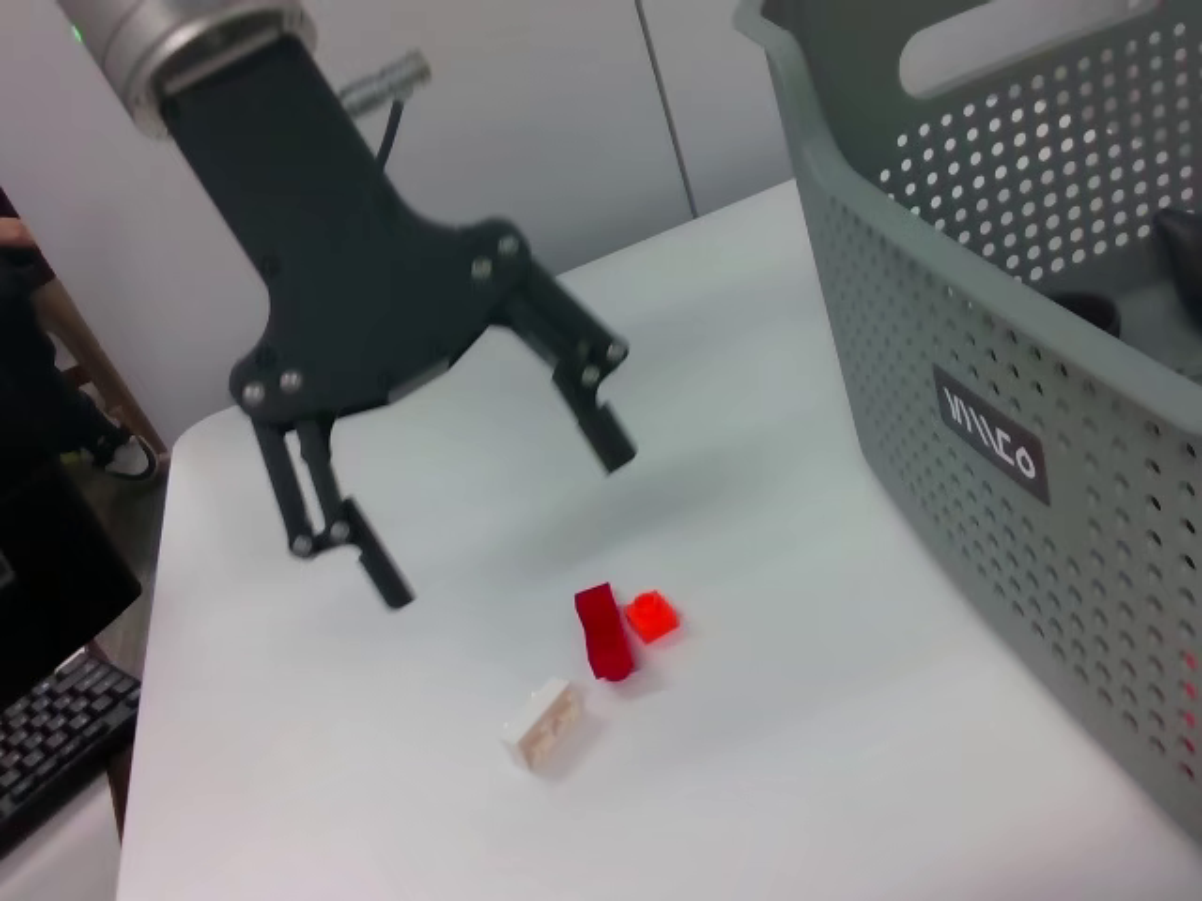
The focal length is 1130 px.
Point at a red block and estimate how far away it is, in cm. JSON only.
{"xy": [605, 629], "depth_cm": 43.2}
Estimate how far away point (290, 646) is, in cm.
50.8
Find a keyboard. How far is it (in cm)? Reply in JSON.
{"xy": [55, 742], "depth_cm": 82.0}
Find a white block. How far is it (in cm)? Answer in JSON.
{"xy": [547, 727], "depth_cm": 40.6}
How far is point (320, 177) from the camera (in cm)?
33.2
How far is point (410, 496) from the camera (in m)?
0.58
